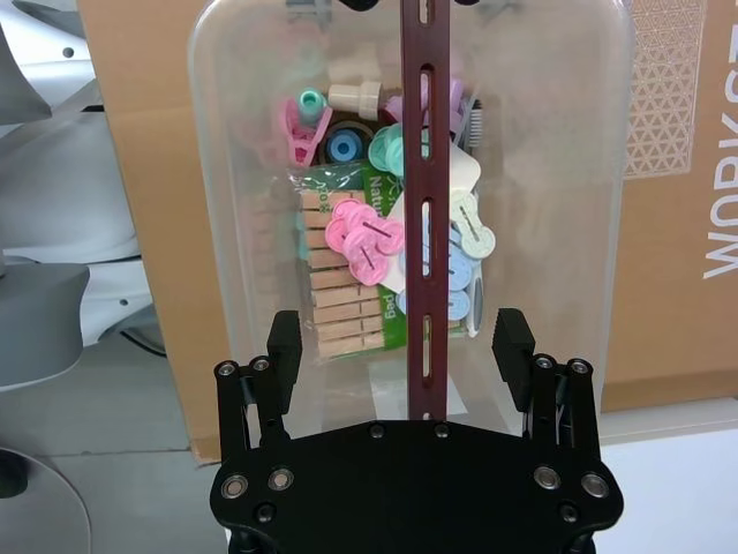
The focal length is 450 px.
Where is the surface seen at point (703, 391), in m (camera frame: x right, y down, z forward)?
(0.327, 0.111, 0.434)

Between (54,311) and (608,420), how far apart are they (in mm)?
498

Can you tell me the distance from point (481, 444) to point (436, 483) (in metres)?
0.017

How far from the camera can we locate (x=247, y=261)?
0.720ft

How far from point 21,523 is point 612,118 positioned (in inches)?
54.44

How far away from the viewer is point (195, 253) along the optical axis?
370mm

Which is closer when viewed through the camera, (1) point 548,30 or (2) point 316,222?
(1) point 548,30

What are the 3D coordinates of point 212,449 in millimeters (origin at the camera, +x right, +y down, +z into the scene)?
(-143, 159, 417)

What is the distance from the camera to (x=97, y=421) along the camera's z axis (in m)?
0.969

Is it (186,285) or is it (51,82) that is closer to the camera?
(186,285)

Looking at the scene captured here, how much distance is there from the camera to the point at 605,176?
209 mm

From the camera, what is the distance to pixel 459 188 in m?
0.336

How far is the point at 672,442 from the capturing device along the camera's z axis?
0.405 meters

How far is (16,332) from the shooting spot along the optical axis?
0.329 metres

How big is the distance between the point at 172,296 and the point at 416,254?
259 millimetres

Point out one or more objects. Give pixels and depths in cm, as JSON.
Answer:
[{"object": "basket", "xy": [232, 151], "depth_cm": 20.7}, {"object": "bar handle", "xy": [426, 208], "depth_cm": 20.0}]

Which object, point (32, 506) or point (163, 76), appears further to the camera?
point (32, 506)

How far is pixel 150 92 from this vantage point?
336 mm
